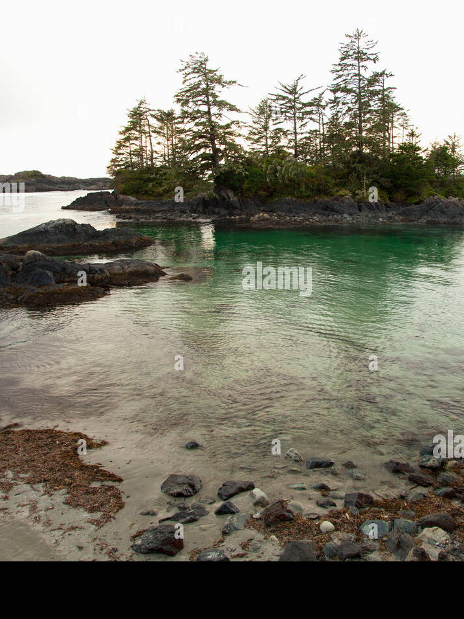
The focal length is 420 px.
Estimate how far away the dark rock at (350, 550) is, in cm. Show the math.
Edge pixels: (336, 550), (362, 550)
True size: about 30.4 cm
Size in the image = 362 - 336 = 26 px
Depth = focal length * true size / size in the image = 420 * 30.4 / 26 = 491.1 cm
